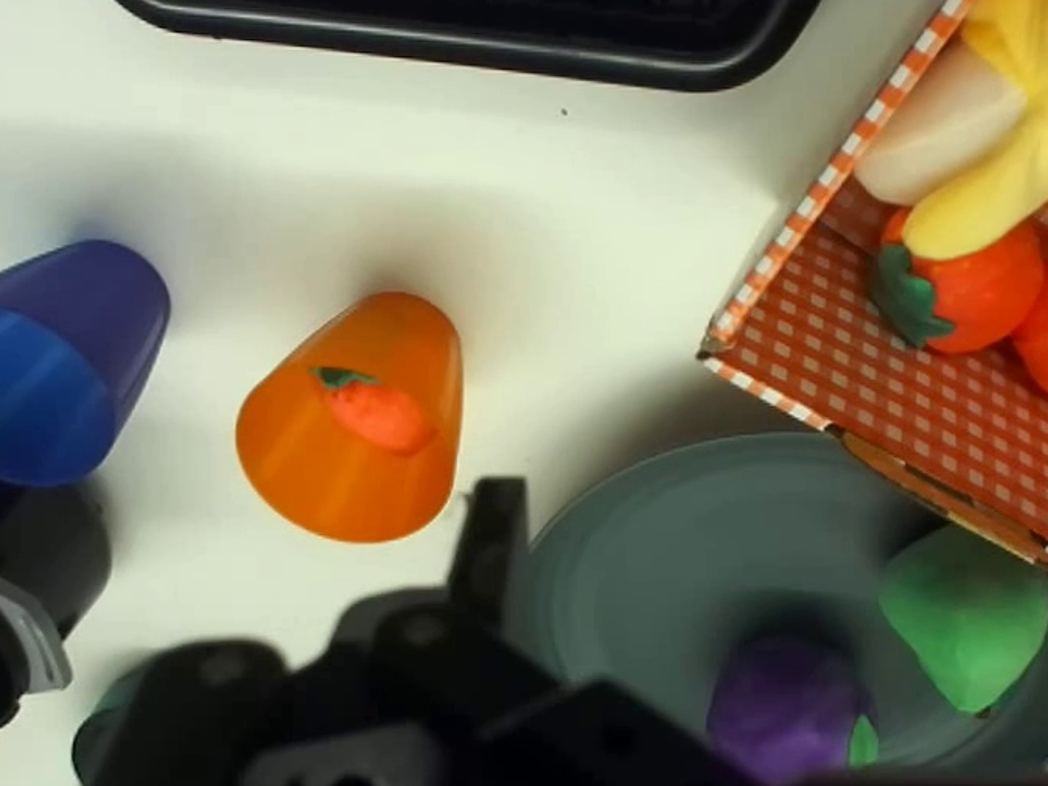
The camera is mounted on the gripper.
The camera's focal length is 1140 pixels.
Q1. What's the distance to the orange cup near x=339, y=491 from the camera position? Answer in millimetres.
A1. It's 431 mm away.

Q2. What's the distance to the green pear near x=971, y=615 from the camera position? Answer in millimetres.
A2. It's 429 mm away.

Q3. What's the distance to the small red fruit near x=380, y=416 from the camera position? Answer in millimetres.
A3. It's 423 mm away.

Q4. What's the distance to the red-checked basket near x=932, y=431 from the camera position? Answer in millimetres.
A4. It's 365 mm away.

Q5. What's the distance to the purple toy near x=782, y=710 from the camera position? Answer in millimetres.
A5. It's 467 mm away.

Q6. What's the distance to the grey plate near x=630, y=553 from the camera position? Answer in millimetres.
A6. It's 499 mm away.

